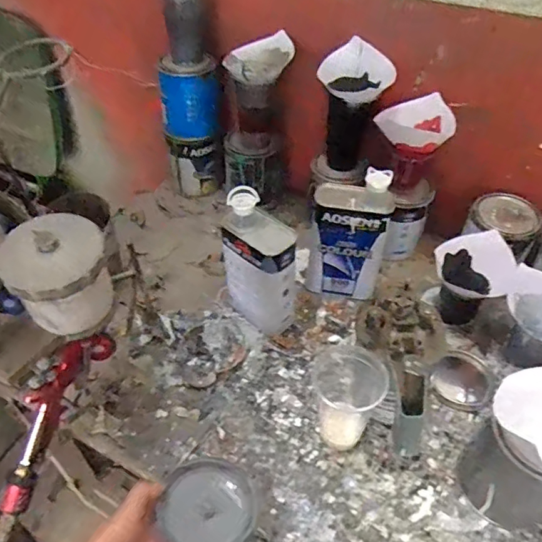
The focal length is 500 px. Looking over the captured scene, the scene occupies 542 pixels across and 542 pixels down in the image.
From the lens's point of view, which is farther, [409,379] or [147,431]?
[147,431]

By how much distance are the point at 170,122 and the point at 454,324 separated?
24.04 inches

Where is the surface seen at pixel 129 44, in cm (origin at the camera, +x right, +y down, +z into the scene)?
(-35.0, -56.1, 123.1)

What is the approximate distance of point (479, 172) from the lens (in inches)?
31.90

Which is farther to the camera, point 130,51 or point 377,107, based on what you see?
point 130,51

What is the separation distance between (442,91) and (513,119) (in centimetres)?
11.5

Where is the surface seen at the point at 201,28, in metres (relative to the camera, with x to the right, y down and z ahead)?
(-0.117, -0.408, 0.834)

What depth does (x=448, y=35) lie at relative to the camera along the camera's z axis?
0.720 meters

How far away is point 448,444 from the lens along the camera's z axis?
651 mm

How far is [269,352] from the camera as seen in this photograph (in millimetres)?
757

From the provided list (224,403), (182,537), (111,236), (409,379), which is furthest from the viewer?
(111,236)

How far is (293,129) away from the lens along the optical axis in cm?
90.2

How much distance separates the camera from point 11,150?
120.6 cm

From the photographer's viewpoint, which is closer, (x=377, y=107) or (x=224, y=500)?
(x=224, y=500)

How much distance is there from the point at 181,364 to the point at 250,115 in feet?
1.408

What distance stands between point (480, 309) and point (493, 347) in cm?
7.0

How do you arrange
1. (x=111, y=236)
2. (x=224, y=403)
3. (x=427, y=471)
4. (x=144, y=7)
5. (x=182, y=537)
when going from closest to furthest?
(x=182, y=537)
(x=427, y=471)
(x=224, y=403)
(x=111, y=236)
(x=144, y=7)

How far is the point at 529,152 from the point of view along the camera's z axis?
0.772 metres

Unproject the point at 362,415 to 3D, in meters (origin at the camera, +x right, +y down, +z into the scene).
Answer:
(0.114, 0.181, 0.619)

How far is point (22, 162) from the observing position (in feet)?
4.167

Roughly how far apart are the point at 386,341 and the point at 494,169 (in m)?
0.400

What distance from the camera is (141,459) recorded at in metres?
0.647

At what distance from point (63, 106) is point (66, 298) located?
0.854 metres
